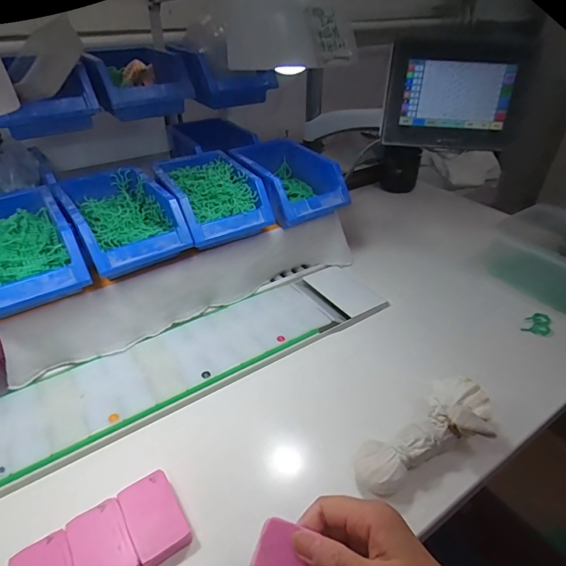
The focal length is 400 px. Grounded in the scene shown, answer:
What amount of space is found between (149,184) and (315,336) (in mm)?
317

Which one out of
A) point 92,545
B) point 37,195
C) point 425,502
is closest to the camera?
point 92,545

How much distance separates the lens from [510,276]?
28.76 inches

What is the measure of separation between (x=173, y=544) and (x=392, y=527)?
200 mm

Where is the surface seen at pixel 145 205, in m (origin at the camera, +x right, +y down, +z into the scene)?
(-0.197, -0.111, 0.576)

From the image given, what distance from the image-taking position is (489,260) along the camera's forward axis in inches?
29.62

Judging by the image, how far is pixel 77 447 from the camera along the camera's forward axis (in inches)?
17.04

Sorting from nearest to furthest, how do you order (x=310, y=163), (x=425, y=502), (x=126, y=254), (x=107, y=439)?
(x=425, y=502) → (x=107, y=439) → (x=126, y=254) → (x=310, y=163)

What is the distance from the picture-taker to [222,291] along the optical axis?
2.025ft

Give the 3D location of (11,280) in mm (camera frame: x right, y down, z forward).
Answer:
(-299, -3, 443)

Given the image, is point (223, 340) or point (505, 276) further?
point (505, 276)

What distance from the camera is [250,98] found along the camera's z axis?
69.8 centimetres

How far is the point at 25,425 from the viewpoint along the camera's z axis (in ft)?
1.462

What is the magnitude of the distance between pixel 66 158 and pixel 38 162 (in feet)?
0.348

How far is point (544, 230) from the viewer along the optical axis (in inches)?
31.61

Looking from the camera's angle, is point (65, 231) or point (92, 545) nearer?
point (92, 545)

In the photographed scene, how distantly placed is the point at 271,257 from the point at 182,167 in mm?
198

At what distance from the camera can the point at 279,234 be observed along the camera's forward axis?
631 mm

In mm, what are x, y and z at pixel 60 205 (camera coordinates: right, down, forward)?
(-281, -99, 511)

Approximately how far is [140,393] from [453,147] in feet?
1.862

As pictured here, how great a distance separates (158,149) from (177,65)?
19.8 cm

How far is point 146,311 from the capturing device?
54.9 centimetres

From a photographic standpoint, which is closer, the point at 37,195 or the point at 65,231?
the point at 65,231
